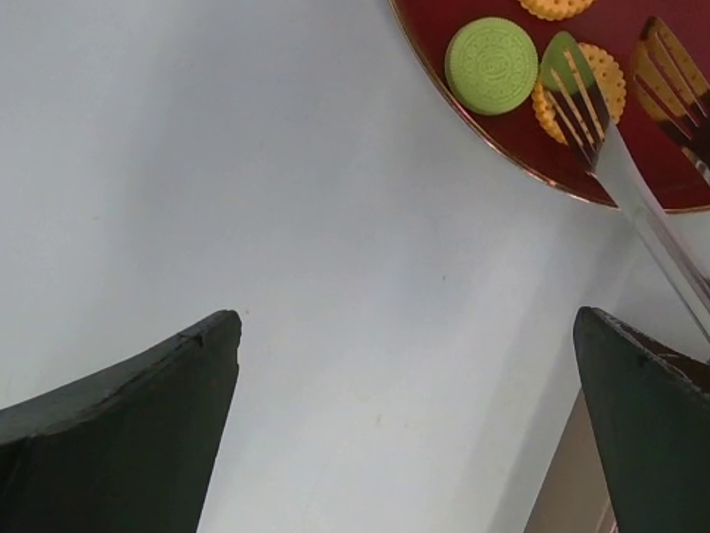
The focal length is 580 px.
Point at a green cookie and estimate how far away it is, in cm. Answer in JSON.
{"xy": [491, 62], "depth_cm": 26.8}
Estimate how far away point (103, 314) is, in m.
0.257
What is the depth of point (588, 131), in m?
0.249
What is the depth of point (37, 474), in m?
0.069
